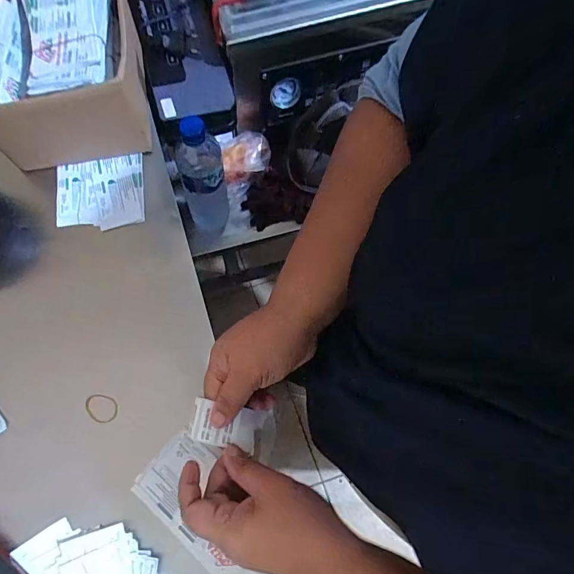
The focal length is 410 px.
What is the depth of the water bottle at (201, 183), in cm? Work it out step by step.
Opposite edges: (192, 115), (211, 235)
True size: about 18.3 cm
Size in pixels = sqrt((211 - 192)^2 + (235 - 115)^2) = 121 px
Depth = focal length * true size / size in pixels = 410 * 18.3 / 121 = 62.0 cm
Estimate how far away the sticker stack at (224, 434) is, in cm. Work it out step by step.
Opposite edges: (192, 420), (255, 432)
True size: about 5.4 cm
Size in pixels = sqrt((255 - 192)^2 + (432 - 420)^2) = 64 px
Depth = focal length * true size / size in pixels = 410 * 5.4 / 64 = 34.6 cm
